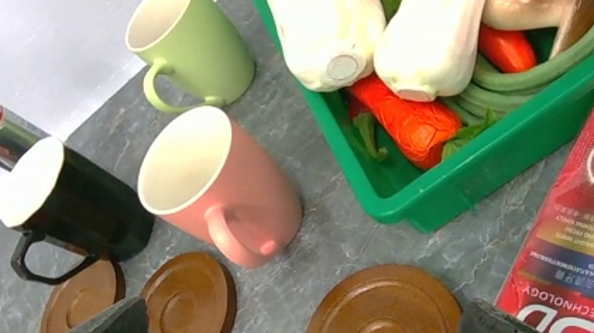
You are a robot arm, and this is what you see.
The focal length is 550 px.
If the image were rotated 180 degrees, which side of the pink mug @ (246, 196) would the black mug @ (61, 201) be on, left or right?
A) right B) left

A

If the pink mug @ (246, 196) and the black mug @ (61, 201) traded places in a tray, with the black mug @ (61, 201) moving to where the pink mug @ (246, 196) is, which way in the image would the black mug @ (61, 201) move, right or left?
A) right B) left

A

